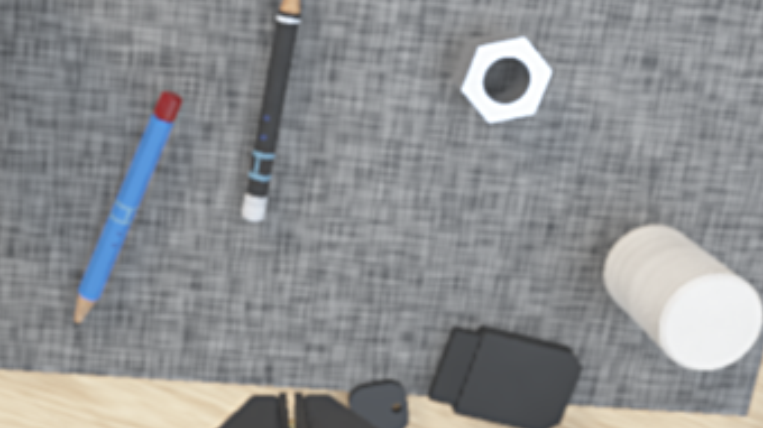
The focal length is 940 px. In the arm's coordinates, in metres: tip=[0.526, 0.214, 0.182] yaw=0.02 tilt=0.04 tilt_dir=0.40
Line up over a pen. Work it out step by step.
Pen: at (272, 99)
Going straight down, the gripper lands at: (230, 102)
Offset right in the picture ≈ 0.013 m
Offset up in the picture ≈ 0.003 m
Picture right, in the arm's axes = (cos(yaw), sin(yaw)) = (cos(0.02), sin(0.02)) = (1.000, 0.020)
Picture up, in the arm's axes = (-sin(yaw), cos(yaw)) = (-0.020, 1.000)
Move = offset right × picture right + offset up × picture up = 0.013 × (1.000, 0.020) + 0.003 × (-0.020, 1.000) = (0.013, 0.003) m
Goal = tip + move = (0.526, 0.214) + (0.013, 0.003) = (0.539, 0.217) m
Length of the move = √(0.013² + 0.003²) = 0.013 m
Lined up to begin with (within 0.02 m)? 0.013 < 0.02, so yes
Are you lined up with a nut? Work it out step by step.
Nut: at (519, 90)
Going straight down, the gripper lands at: (230, 102)
Offset right in the picture ≈ 0.096 m
Offset up in the picture ≈ 0.005 m
Picture right, in the arm's axes = (cos(yaw), sin(yaw)) = (cos(0.02), sin(0.02)) = (1.000, 0.020)
Picture up, in the arm's axes = (-sin(yaw), cos(yaw)) = (-0.020, 1.000)
Move = offset right × picture right + offset up × picture up = 0.096 × (1.000, 0.020) + 0.005 × (-0.020, 1.000) = (0.096, 0.007) m
Goal = tip + move = (0.526, 0.214) + (0.096, 0.007) = (0.622, 0.221) m
Length of the move = √(0.096² + 0.007²) = 0.096 m
Lined up (within 0.02 m)? 0.096 ≥ 0.02, so no
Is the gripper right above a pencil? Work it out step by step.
Pencil: at (126, 202)
Going straight down, the gripper lands at: (230, 102)
Offset right in the picture ≈ -0.036 m
Offset up in the picture ≈ -0.032 m
Picture right, in the arm's axes = (cos(yaw), sin(yaw)) = (cos(0.02), sin(0.02)) = (1.000, 0.020)
Picture up, in the arm's axes = (-sin(yaw), cos(yaw)) = (-0.020, 1.000)
Move = offset right × picture right + offset up × picture up = -0.036 × (1.000, 0.020) + (-0.032) × (-0.020, 1.000) = (-0.035, -0.033) m
Goal = tip + move = (0.526, 0.214) + (-0.035, -0.033) = (0.491, 0.181) m
Length of the move = √((-0.035)² + (-0.033)²) = 0.048 m
Lined up (within 0.02 m)? 0.048 ≥ 0.02, so no
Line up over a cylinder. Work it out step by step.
Cylinder: at (683, 296)
Going straight down, the gripper lands at: (230, 102)
Offset right in the picture ≈ 0.140 m
Offset up in the picture ≈ -0.053 m
Picture right, in the arm's axes = (cos(yaw), sin(yaw)) = (cos(0.02), sin(0.02)) = (1.000, 0.020)
Picture up, in the arm's axes = (-sin(yaw), cos(yaw)) = (-0.020, 1.000)
Move = offset right × picture right + offset up × picture up = 0.140 × (1.000, 0.020) + (-0.053) × (-0.020, 1.000) = (0.141, -0.050) m
Goal = tip + move = (0.526, 0.214) + (0.141, -0.050) = (0.667, 0.164) m
Length of the move = √(0.141² + (-0.050)²) = 0.150 m
Lined up to begin with (within 0.02 m)? 0.150 ≥ 0.02, so no
